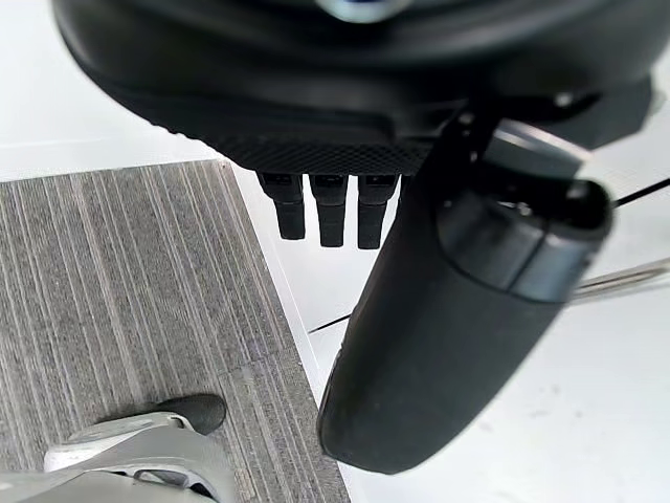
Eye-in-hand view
shallower of the surface at (503,471) and the surface at (366,402) = the surface at (366,402)
shallower of the surface at (124,472) and the surface at (230,368) = the surface at (124,472)
shallower of the surface at (531,397) and the surface at (224,389) = the surface at (531,397)
